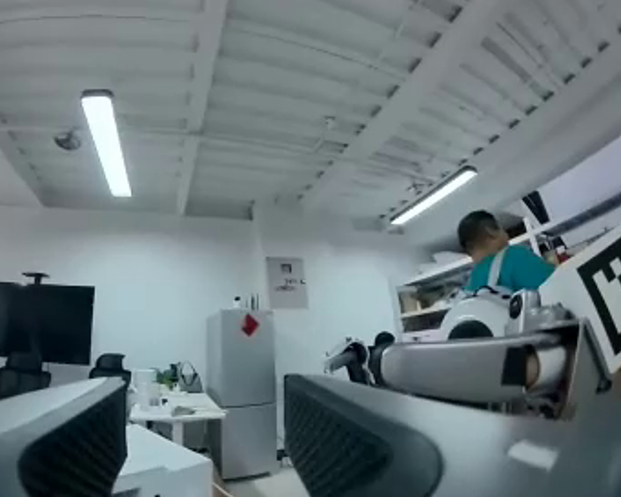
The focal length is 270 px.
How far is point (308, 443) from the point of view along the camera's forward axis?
8.1cm

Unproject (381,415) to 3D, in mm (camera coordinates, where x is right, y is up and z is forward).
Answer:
(20, -41, 66)

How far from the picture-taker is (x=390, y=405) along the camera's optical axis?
72mm

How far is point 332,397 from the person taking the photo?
0.255 feet

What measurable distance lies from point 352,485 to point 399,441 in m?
0.021

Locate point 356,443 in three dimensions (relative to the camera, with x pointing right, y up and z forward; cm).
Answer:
(1.4, -4.8, 6.4)

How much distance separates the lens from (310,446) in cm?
8.0

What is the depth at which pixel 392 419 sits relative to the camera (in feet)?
0.211

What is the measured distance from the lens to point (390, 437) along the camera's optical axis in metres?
0.058

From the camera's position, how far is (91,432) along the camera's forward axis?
49mm

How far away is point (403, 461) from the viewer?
52 mm

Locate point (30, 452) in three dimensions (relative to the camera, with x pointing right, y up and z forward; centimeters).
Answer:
(-5.2, -4.4, 2.8)

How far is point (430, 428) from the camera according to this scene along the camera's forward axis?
0.059m

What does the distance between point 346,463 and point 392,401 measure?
0.067 ft
